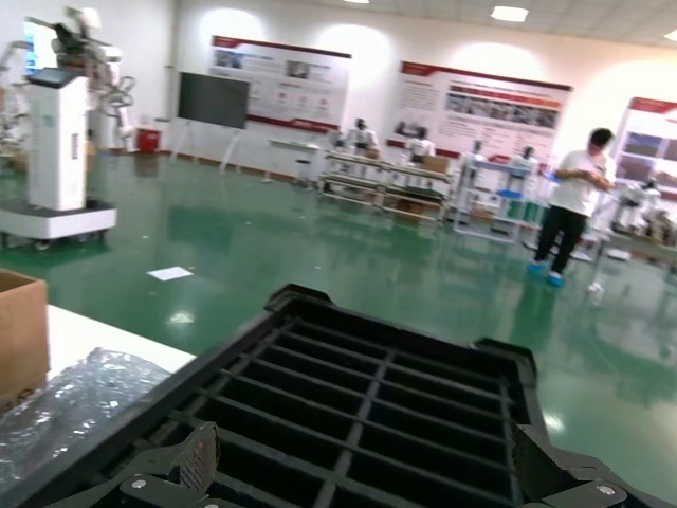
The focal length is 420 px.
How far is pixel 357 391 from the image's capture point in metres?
0.461

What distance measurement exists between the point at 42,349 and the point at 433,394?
1.483 ft

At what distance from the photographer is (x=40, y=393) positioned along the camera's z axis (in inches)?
19.18

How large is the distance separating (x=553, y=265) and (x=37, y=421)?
4949 mm

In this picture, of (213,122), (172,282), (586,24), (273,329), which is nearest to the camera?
(273,329)

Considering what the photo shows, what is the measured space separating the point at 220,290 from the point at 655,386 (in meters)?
2.952

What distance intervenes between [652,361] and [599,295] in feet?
5.308

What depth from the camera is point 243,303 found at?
8.809 feet

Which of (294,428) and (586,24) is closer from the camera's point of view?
(294,428)

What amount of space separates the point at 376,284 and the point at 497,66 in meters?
4.676

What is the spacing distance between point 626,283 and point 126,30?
328.29 inches

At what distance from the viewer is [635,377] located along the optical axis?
9.128 feet

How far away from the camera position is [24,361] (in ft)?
1.502

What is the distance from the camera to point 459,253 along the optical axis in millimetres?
5380

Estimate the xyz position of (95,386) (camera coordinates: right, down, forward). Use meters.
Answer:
(-0.308, 0.164, 0.517)

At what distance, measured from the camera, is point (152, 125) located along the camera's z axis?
25.048ft

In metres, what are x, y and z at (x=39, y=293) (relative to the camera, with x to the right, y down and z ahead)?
(-0.335, 0.041, 0.456)

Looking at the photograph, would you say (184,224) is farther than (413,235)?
No

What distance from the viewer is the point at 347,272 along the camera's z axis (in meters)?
3.787

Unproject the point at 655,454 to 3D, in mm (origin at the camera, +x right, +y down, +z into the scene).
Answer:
(1501, 945, 1955)

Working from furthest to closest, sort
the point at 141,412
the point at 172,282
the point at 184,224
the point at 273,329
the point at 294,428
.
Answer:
the point at 184,224 → the point at 172,282 → the point at 273,329 → the point at 294,428 → the point at 141,412

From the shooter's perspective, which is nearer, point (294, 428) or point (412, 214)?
point (294, 428)

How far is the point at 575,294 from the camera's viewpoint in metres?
4.514
